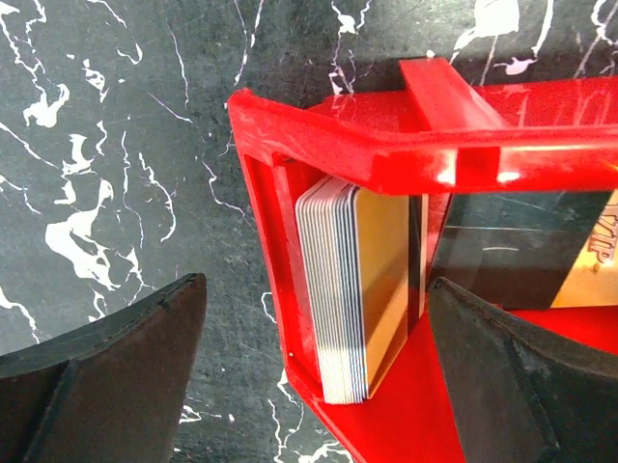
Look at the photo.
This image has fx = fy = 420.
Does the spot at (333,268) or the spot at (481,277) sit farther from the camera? The spot at (481,277)
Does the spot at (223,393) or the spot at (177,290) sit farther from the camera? The spot at (223,393)
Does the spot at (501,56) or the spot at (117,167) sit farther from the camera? The spot at (117,167)
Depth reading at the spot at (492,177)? 7.8 centimeters
